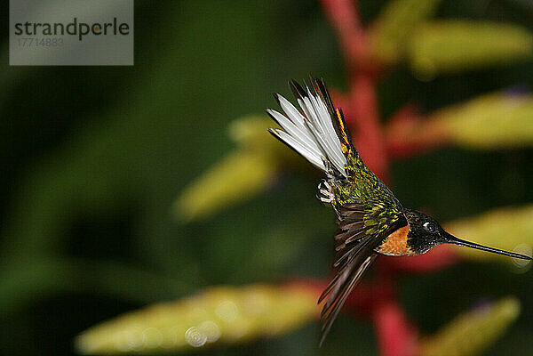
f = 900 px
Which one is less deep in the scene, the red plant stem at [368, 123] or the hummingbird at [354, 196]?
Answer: The hummingbird.
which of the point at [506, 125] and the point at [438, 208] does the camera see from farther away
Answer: The point at [438, 208].
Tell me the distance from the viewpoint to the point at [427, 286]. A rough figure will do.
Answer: 0.57 m.
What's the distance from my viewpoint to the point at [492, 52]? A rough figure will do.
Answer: 0.47 m.
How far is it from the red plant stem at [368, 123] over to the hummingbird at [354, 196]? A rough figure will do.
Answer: 0.11 m.
